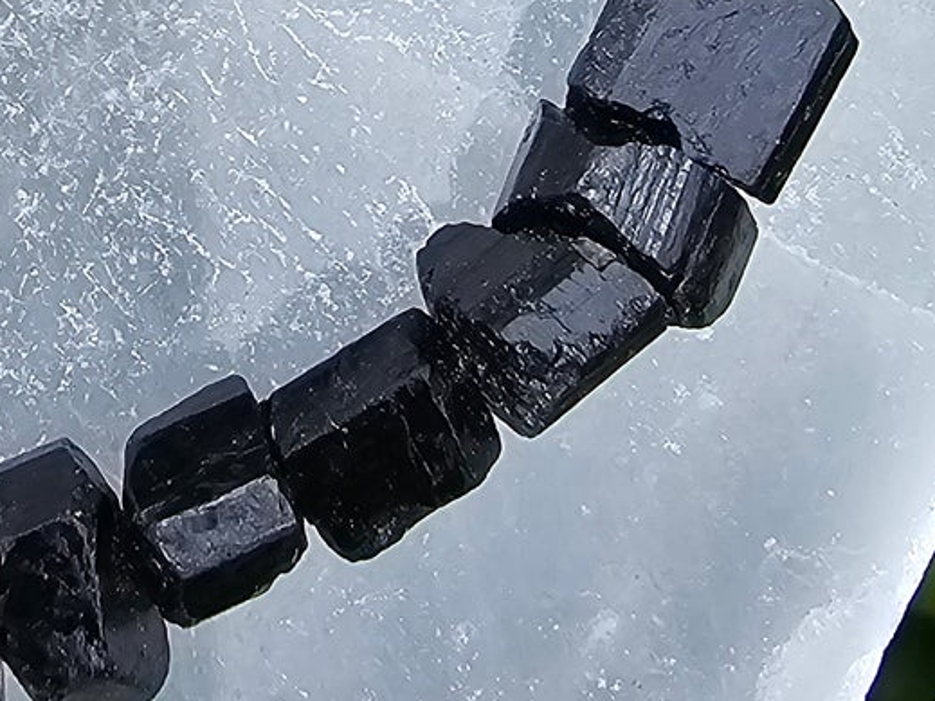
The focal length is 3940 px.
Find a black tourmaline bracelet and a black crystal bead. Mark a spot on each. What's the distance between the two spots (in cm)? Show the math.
Black tourmaline bracelet: at (220, 451), depth ≈ 17.9 cm
Black crystal bead: at (714, 65), depth ≈ 17.9 cm
Gap across the image ≈ 2.8 cm
Depth gap = 17.9 - 17.9 = 0.0 cm
Distance = √(gap across the image² + depth gap²) = √(2.8² + 0.0²) = 2.8 cm
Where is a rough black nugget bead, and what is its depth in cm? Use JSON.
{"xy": [60, 586], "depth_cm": 17.7}
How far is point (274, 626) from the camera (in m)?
0.185
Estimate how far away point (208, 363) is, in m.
0.187
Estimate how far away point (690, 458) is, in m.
0.185
